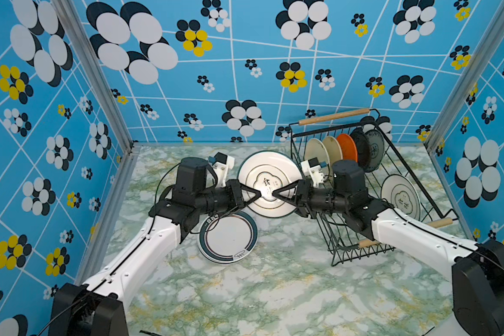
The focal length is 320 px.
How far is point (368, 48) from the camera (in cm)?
97.2
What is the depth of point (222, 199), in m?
0.707
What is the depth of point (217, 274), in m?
0.909
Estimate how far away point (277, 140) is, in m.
1.257
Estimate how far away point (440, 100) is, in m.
1.105
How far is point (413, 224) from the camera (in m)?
0.573
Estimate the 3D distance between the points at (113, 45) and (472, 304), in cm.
106.7
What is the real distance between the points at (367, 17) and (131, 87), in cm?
77.6
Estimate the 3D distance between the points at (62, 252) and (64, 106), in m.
0.406
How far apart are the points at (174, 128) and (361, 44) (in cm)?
72.1
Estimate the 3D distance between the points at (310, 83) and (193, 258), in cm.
68.0
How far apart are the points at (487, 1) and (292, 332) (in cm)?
102.5
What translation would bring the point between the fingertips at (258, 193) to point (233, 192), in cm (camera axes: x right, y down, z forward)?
-5.7, -0.8, -9.2
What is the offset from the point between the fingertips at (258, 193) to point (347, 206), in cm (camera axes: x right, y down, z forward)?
19.1, 1.9, -11.8
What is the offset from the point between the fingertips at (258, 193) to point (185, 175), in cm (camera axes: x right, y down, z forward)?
-14.6, -4.8, -16.5
